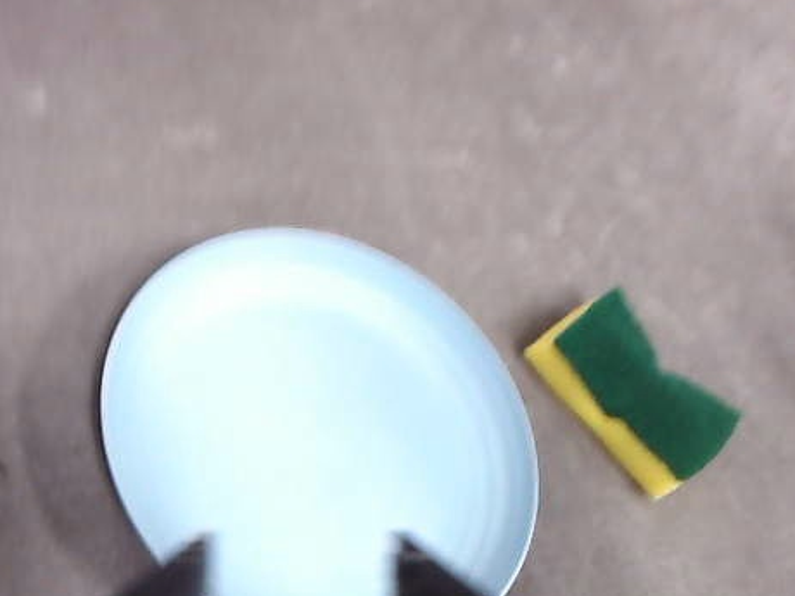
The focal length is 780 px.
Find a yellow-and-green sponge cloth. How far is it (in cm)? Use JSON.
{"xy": [659, 424], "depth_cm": 41.4}
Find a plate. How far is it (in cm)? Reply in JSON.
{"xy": [306, 406], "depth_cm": 36.3}
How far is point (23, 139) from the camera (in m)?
0.38
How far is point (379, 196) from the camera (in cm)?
45.3
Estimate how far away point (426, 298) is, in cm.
40.5
